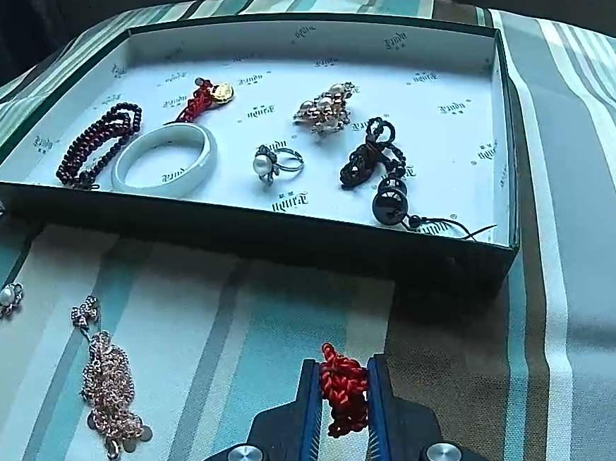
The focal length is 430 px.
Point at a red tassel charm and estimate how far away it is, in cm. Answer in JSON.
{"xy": [341, 373], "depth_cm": 11.7}
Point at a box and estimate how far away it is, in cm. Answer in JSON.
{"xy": [435, 77], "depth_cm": 29.3}
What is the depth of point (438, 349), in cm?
17.1
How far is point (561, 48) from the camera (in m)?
0.369
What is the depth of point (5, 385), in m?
0.169
